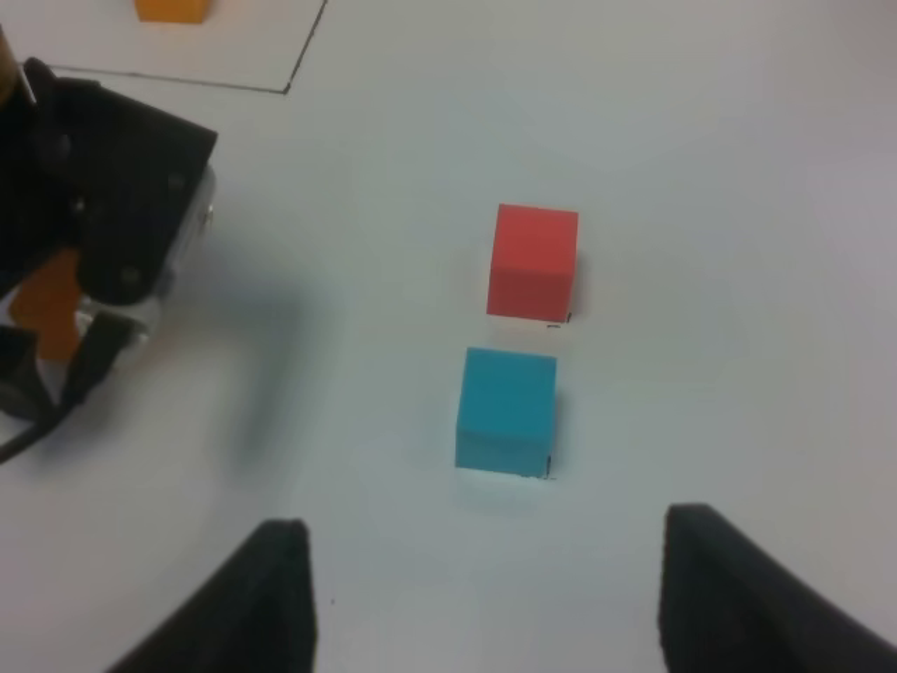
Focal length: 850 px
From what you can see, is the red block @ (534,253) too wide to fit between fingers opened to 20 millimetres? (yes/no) Yes
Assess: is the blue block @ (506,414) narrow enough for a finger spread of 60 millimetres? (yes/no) Yes
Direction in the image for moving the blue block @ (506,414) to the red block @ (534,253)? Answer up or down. Up
